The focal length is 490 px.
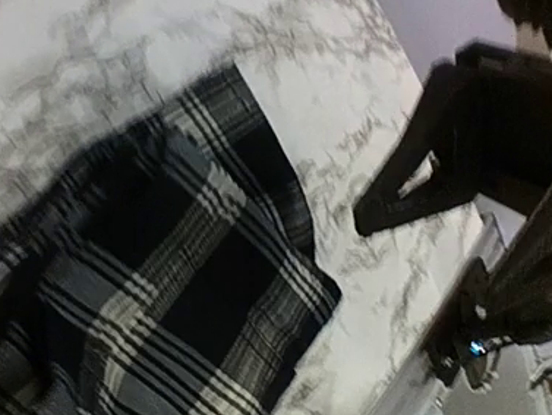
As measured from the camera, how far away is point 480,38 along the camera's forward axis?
0.619m

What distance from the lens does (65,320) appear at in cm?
19.4

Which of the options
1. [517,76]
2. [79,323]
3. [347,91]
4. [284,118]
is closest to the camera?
[517,76]

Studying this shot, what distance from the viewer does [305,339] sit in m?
0.291

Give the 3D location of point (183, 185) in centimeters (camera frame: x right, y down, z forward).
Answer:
(-4.3, -1.0, 22.6)

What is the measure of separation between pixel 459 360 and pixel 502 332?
2.37 inches

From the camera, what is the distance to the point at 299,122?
44.0cm

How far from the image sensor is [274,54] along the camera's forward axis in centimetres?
44.3

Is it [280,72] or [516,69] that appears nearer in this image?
[516,69]

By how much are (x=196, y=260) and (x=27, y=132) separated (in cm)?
13.3

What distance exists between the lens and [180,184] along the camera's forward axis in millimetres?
225

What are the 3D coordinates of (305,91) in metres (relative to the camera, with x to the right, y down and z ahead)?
(0.029, -0.109, 0.460)

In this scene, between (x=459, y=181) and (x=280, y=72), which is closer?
(x=459, y=181)

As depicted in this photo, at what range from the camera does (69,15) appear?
0.303 meters

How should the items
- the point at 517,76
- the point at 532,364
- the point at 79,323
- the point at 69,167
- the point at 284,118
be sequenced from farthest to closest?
the point at 532,364
the point at 284,118
the point at 69,167
the point at 79,323
the point at 517,76

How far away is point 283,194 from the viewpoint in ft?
1.030

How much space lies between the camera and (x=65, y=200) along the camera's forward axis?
220 millimetres

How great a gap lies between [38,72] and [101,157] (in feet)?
0.290

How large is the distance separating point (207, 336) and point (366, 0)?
0.527 m

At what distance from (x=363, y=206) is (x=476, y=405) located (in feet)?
1.691

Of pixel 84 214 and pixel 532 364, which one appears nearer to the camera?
pixel 84 214

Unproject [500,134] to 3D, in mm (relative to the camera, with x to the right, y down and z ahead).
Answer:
(97, -31, 198)

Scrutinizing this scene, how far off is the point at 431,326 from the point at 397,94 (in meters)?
0.279
